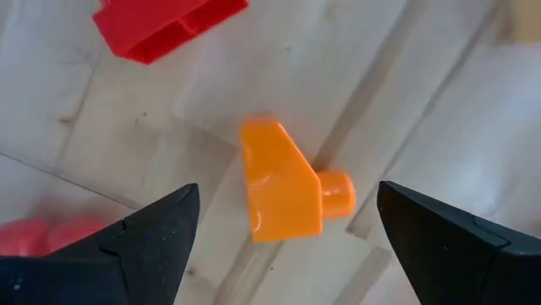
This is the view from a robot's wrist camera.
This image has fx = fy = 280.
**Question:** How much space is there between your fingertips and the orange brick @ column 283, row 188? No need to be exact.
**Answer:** 3 cm

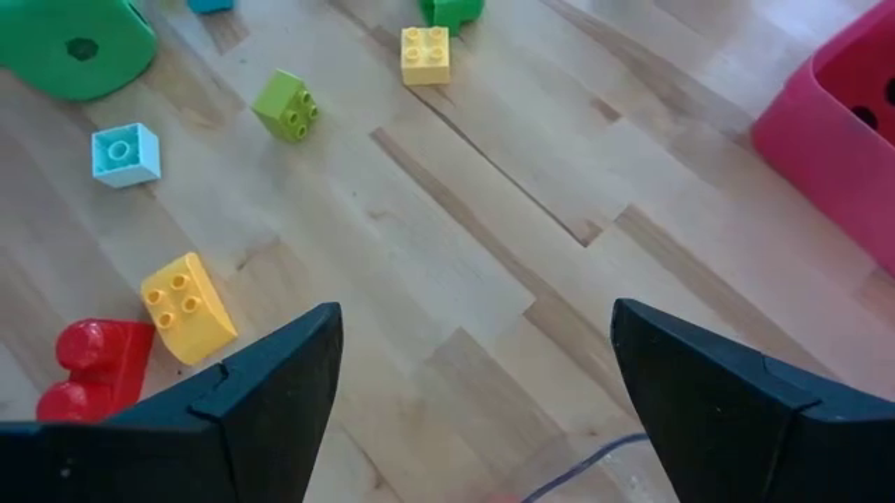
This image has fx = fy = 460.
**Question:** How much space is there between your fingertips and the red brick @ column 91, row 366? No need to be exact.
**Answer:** 24 cm

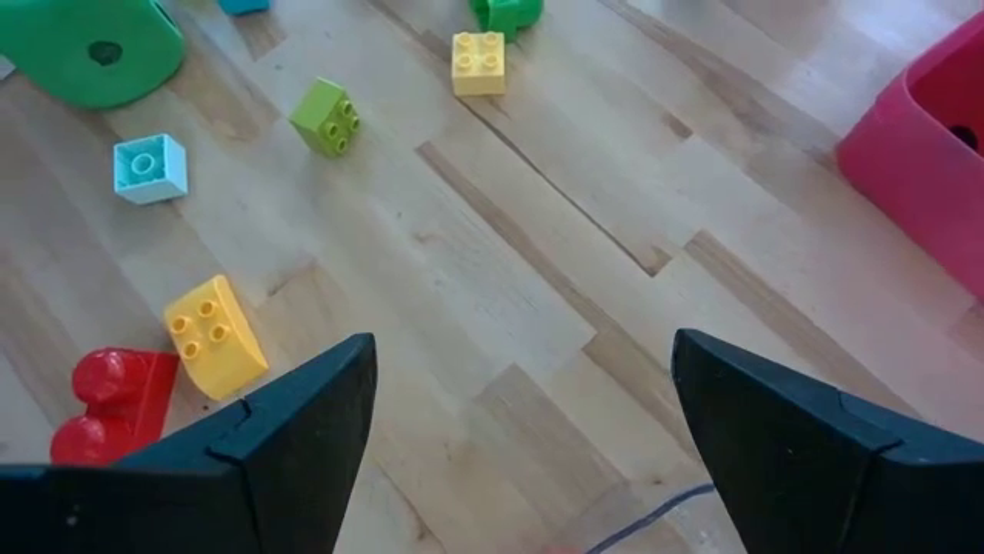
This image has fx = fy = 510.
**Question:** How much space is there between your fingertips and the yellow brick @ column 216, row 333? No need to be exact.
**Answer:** 22 cm

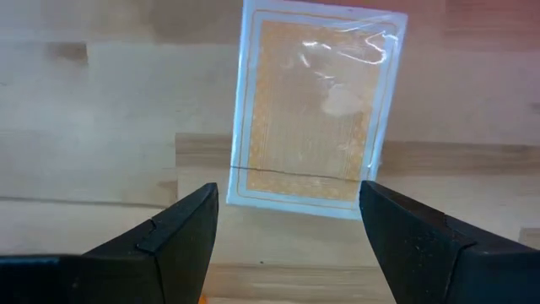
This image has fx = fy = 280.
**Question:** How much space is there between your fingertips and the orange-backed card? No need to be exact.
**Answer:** 4 cm

